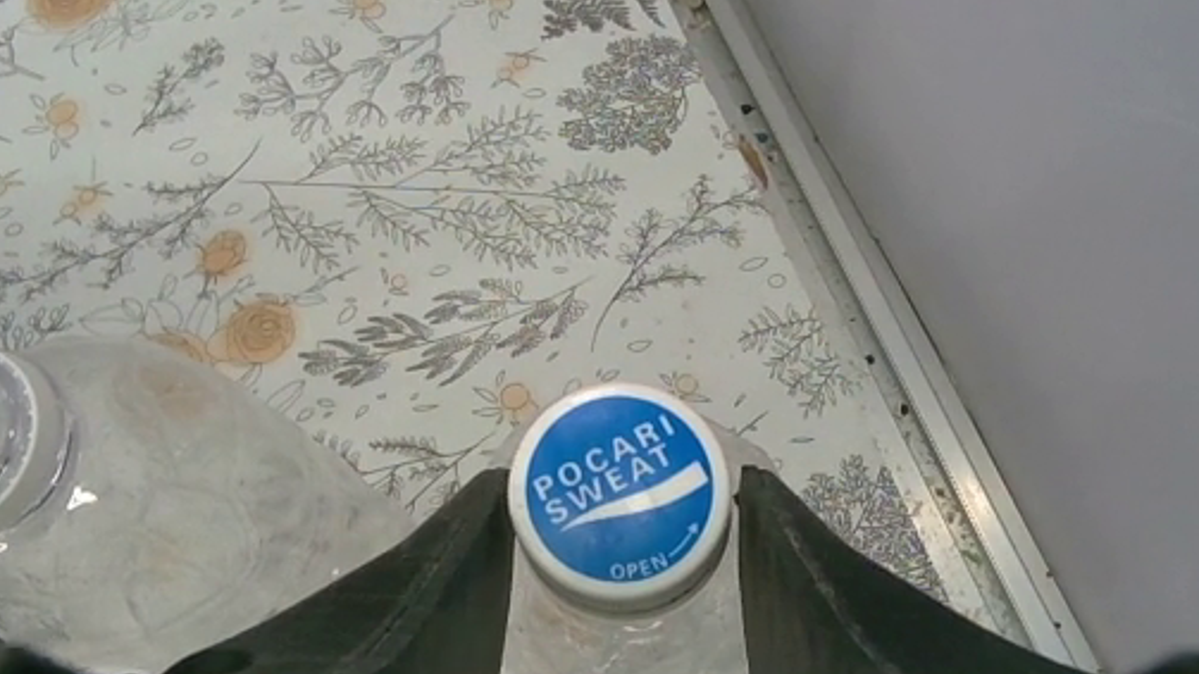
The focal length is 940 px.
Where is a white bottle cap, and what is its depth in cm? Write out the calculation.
Location: (620, 470)
Endpoints: (619, 384), (619, 610)
Size in the image = 610 - 384 = 226 px
Real size ≈ 2.9 cm
Distance from the camera = focal length * real size / size in the image = 940 * 2.9 / 226 = 12.1 cm
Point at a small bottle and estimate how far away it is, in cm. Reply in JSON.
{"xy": [106, 494], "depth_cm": 15.8}
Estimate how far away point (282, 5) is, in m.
0.415
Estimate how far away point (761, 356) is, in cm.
35.1
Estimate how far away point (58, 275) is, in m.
0.371
